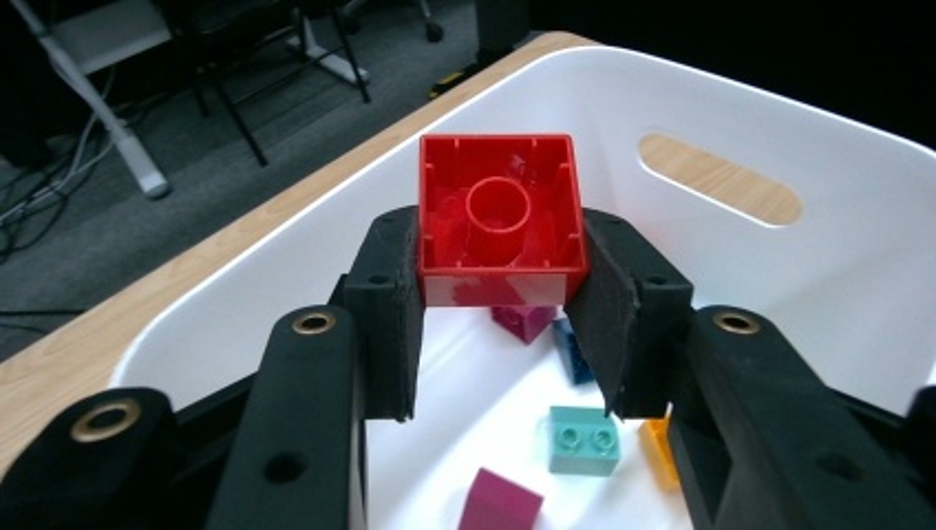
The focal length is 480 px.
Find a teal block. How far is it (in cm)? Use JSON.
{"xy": [583, 431], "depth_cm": 23.2}
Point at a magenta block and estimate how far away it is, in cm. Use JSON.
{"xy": [502, 506], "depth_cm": 20.8}
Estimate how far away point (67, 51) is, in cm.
145.6
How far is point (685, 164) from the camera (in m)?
0.394
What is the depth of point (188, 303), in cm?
16.1
